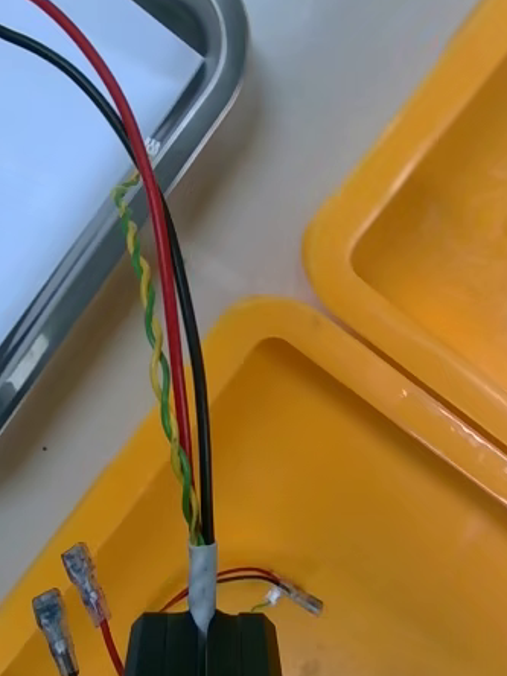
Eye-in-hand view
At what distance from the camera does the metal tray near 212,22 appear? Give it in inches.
~9.0 inches.

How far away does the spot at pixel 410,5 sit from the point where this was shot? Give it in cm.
~25.7 centimeters.

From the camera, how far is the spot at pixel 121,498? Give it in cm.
~21.8 centimeters.

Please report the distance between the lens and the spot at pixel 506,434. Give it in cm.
~22.3 centimeters.

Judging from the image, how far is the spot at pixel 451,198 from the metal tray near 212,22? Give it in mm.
~125 millimeters.

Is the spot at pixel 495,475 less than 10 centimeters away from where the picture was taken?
No.

